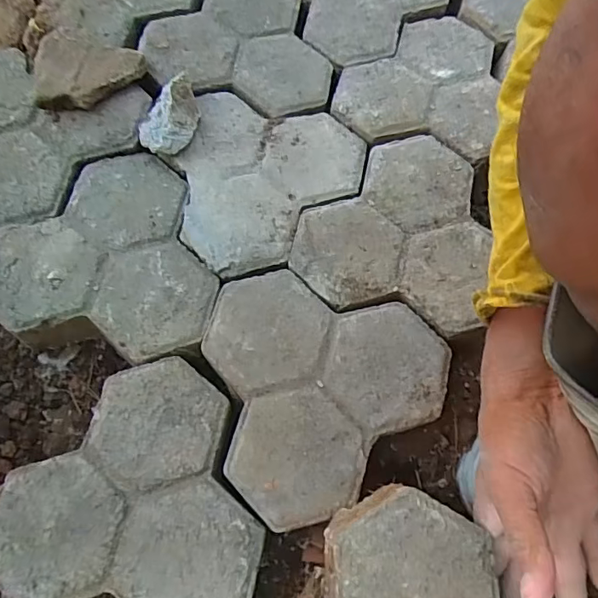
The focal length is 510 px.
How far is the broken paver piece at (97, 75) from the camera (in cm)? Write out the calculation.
Edge pixels: (32, 70), (147, 70)
Real size ≈ 10.8 cm
Apparent size = 147 - 32 = 115 px
Depth = focal length * real size / apparent size = 510 * 10.8 / 115 = 47.9 cm
